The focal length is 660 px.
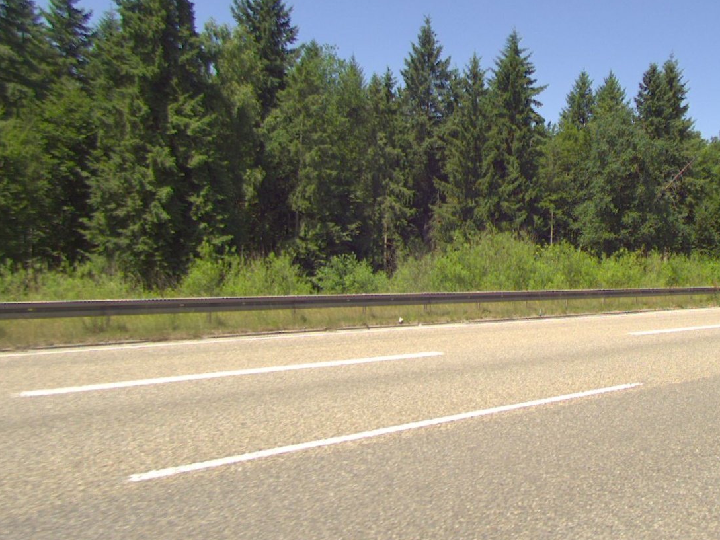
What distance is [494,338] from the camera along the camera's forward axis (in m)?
13.7

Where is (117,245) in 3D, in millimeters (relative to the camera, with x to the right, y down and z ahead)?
(-15465, -1535, 45243)

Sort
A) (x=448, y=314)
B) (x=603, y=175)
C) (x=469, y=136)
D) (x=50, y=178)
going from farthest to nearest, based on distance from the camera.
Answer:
(x=603, y=175), (x=469, y=136), (x=50, y=178), (x=448, y=314)

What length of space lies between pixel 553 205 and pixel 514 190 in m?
13.3

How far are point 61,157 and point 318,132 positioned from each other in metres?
19.5

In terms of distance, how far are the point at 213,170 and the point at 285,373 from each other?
1540 inches

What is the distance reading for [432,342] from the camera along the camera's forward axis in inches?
512

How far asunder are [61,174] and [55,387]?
161 ft

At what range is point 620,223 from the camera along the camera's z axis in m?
65.7

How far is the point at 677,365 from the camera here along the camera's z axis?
9580 mm

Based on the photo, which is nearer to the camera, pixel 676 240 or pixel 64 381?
pixel 64 381

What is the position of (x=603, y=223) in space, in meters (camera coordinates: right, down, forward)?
(24.86, -4.53, 64.20)

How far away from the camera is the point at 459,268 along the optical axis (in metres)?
26.5

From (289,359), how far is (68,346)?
179 inches

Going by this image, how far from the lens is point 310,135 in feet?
171

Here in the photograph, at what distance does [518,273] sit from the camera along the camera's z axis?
29.5 meters

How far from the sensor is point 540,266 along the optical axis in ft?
85.8

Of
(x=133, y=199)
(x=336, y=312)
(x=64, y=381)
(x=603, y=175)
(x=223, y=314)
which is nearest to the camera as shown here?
(x=64, y=381)

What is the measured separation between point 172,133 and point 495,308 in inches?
1219

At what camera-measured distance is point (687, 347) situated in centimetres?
1188

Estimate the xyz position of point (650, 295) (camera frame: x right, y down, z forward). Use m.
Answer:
(10.81, 0.91, 23.20)

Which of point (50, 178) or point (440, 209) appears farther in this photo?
point (440, 209)

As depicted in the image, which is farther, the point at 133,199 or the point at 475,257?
the point at 133,199
